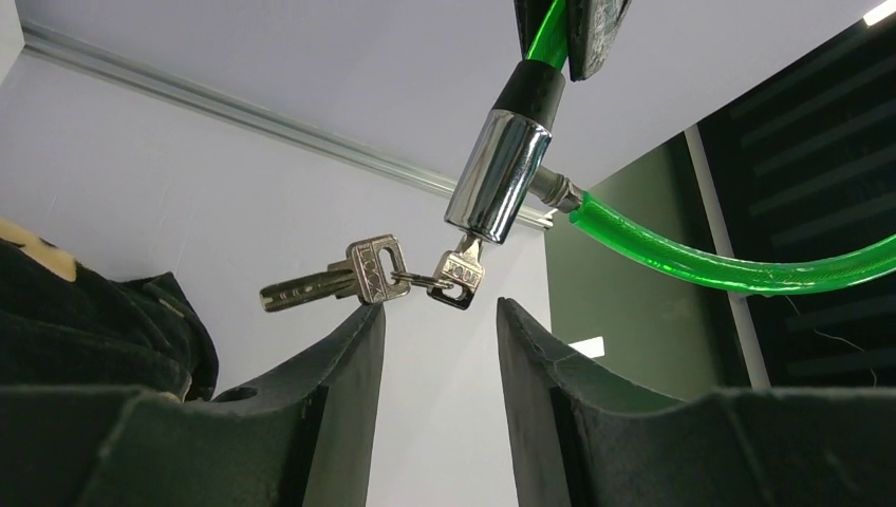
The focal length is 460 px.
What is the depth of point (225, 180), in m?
0.69
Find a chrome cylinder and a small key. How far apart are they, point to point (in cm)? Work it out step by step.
Chrome cylinder: pixel (515, 139), depth: about 13.4 cm
Small key: pixel (459, 269), depth: about 13.5 cm
Difference across the image: about 4.1 cm
Depth difference = 13.5 - 13.4 = 0.1 cm
Straight-line distance = sqrt(difference across the image^2 + depth difference^2) = sqrt(4.1^2 + 0.1^2) = 4.1 cm
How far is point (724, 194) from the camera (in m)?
2.07
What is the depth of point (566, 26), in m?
0.14
